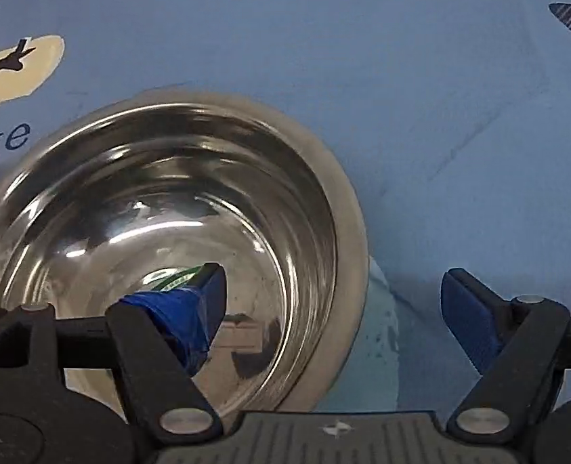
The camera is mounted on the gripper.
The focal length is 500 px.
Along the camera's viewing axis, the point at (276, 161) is 155 mm out.
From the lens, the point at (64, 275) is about 157 mm away.
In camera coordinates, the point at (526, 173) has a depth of 189 mm.
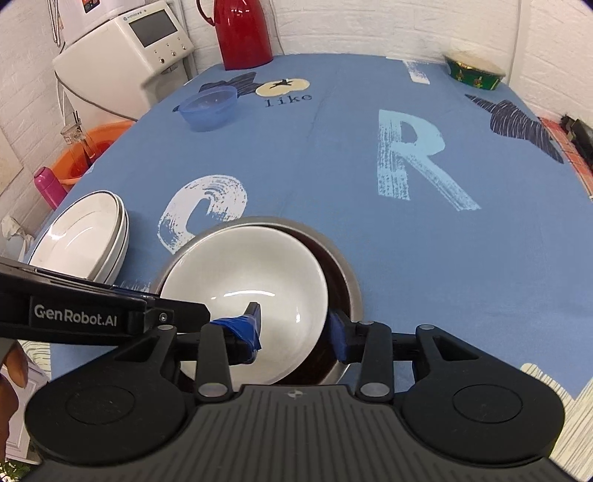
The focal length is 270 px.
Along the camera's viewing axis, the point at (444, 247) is 225 mm out.
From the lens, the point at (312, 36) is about 610 mm away.
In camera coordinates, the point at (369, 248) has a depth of 234 mm.
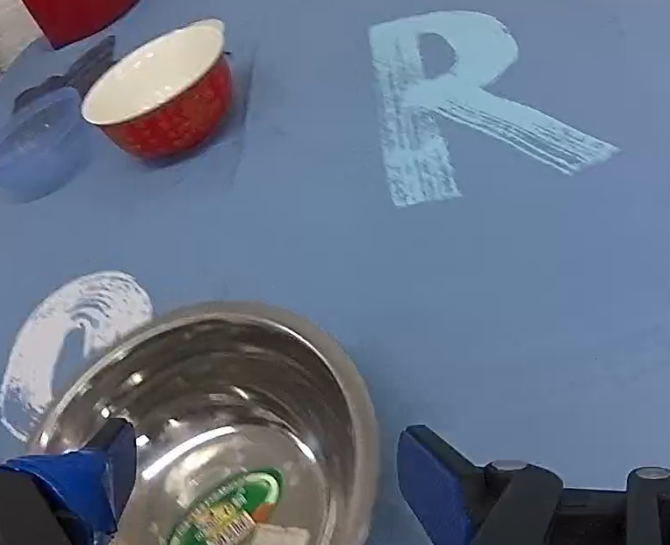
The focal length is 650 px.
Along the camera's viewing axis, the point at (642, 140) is 294 mm out.
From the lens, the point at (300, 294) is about 307 mm away.
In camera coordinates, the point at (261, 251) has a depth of 337 mm.
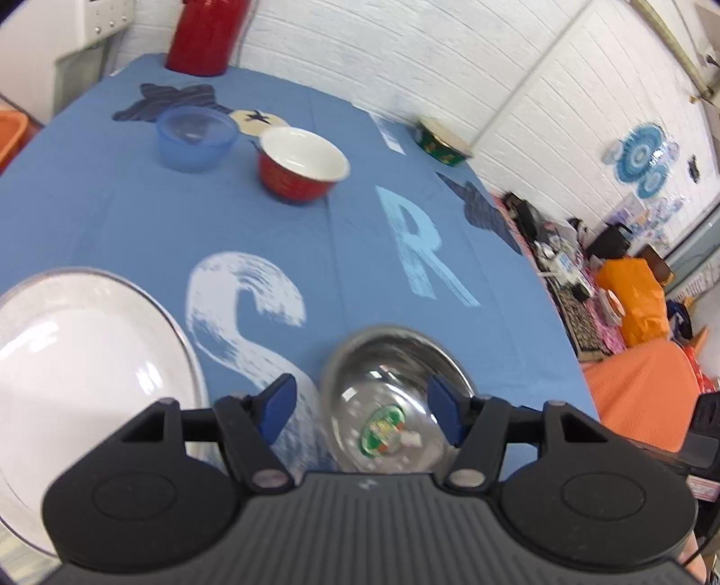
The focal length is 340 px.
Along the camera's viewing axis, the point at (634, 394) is 684 mm out.
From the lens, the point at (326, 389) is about 208 mm away.
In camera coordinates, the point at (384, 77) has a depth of 673 mm.
